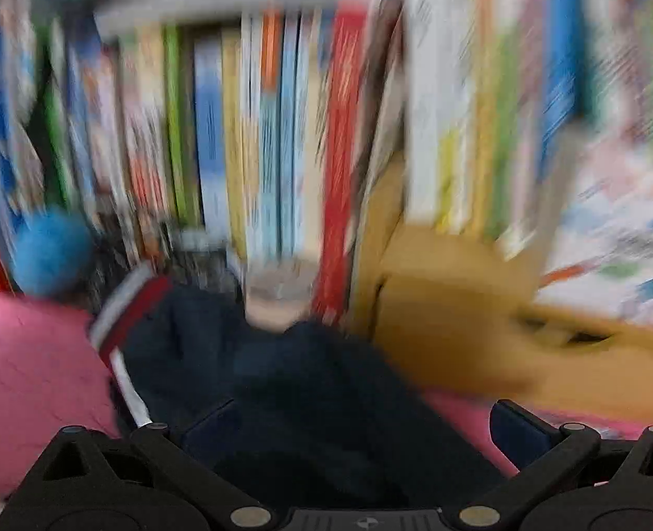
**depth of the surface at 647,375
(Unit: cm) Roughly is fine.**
Somewhere near 19 cm.

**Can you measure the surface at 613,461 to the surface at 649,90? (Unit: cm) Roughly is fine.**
Around 24 cm.

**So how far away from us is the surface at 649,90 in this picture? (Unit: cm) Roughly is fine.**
Maybe 17 cm.

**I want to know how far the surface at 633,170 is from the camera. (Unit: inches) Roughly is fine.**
Estimated at 6 in.

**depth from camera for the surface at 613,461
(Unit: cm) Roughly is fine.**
I'd estimate 6 cm.

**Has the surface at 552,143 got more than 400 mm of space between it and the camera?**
Nope

